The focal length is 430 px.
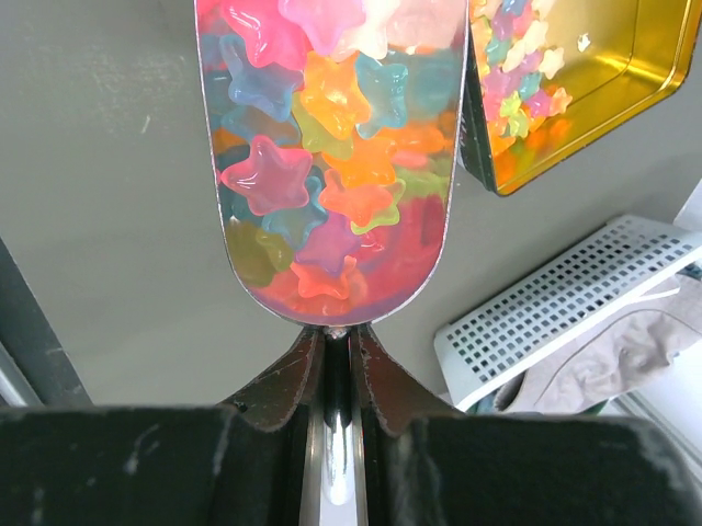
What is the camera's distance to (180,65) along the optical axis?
0.232m

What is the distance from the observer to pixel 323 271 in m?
0.113

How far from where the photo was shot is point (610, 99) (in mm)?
340

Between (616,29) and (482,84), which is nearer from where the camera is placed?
(482,84)

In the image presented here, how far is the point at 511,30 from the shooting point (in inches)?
11.21

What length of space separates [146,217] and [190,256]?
0.144 ft

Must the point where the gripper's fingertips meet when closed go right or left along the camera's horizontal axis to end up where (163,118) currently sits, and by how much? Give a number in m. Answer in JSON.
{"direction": "left", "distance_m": 0.104}

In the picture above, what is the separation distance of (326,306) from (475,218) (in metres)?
0.320

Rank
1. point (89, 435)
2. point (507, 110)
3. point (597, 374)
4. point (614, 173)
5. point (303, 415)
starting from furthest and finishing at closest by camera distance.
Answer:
point (597, 374)
point (614, 173)
point (507, 110)
point (303, 415)
point (89, 435)

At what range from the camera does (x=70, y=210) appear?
0.840 feet

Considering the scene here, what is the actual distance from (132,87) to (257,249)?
17.6 centimetres

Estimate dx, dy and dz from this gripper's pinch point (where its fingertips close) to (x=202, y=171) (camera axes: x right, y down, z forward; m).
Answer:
(-0.091, -0.081, 0.124)

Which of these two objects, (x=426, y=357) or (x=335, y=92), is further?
(x=426, y=357)

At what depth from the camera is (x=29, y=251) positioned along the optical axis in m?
0.261

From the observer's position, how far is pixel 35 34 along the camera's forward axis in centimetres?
20.0

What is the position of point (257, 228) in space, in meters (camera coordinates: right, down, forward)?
(-0.024, -0.010, 0.110)

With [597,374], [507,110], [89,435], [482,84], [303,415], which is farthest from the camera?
[597,374]

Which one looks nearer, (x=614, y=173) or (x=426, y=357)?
(x=614, y=173)

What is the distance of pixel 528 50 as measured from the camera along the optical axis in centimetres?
30.1

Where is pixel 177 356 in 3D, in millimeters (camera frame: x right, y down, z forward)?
(-148, 77, 365)

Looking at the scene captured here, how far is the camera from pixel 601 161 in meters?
0.429

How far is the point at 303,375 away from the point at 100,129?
21.7 cm

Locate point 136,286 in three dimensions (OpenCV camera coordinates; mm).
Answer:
(-154, 14, 306)

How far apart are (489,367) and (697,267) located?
0.273 metres

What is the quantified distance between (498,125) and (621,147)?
18.5 cm

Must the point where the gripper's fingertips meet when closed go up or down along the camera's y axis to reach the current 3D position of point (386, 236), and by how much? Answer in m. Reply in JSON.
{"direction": "up", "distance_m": 0.028}

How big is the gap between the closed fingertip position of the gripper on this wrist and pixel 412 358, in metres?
0.389
